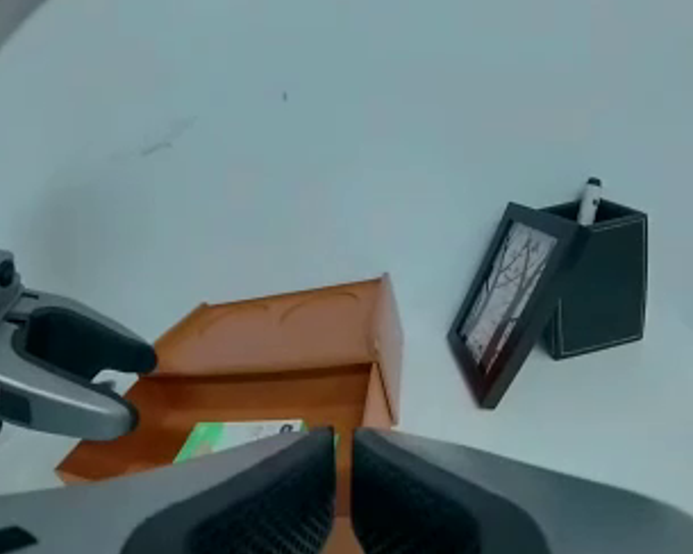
Quick one: depth of the container @ (291, 339)?
(A) 31.9 centimetres
(B) 56.4 centimetres
=> A
What is the distance between the camera and point (473, 30)?
(A) 55.4 centimetres
(B) 13.9 centimetres
(C) 27.8 centimetres
(D) 7.0 centimetres
=> C
Length of the straight line joining the container @ (291, 339) and point (541, 414)?
(A) 9.2 centimetres
(B) 14.6 centimetres
(C) 5.7 centimetres
(D) 23.3 centimetres
=> D
Measured from the camera, is point (541, 414) farther than point (396, 178)?
(A) Yes
(B) No
=> B
Point (44, 257) or point (182, 48): which one is farther away from the camera?
(A) point (182, 48)
(B) point (44, 257)
=> B
Estimate the real-world distance between point (396, 178) and point (182, 48).
(A) 47.4 centimetres
(B) 76.5 centimetres
(C) 29.3 centimetres
(D) 123.6 centimetres
=> C
For this image, determine the depth of point (223, 280).
(A) 42.8 centimetres
(B) 83.2 centimetres
=> A
So is point (146, 96) further from the camera than 20 centimetres, would you say?
(A) No
(B) Yes
=> B
